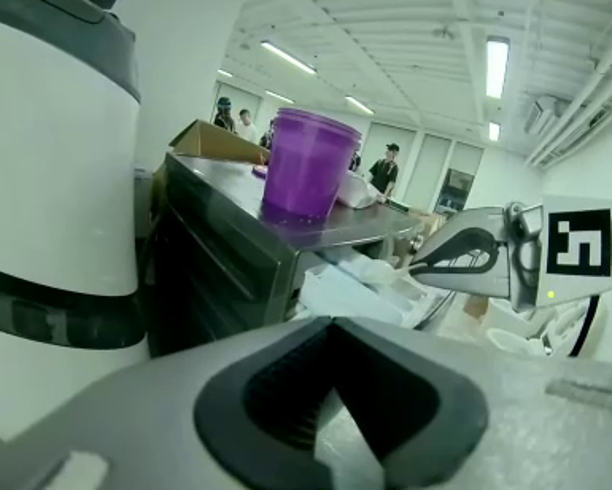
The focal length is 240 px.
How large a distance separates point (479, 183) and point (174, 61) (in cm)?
498.3

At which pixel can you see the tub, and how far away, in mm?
(309, 163), 369 mm

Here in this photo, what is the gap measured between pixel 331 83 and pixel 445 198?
3202mm

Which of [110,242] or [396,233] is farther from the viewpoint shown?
[396,233]

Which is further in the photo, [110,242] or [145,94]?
[145,94]

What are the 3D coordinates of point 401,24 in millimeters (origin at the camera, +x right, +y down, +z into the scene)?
(1007, -2344, 1784)

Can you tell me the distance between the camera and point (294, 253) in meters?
0.28

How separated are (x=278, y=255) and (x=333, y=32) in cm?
339.6

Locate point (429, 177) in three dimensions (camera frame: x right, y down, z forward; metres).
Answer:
(2.457, -1.283, 4.234)

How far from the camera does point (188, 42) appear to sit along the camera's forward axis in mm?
1069

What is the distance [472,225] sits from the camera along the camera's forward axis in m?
0.21

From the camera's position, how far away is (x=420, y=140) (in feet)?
13.81

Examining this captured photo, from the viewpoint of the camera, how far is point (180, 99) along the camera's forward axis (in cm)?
126.7

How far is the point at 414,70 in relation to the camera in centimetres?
275.7

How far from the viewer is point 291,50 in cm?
317.9

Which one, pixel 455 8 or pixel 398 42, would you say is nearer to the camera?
pixel 455 8

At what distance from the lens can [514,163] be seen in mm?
3381

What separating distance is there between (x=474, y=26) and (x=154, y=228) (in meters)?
2.53
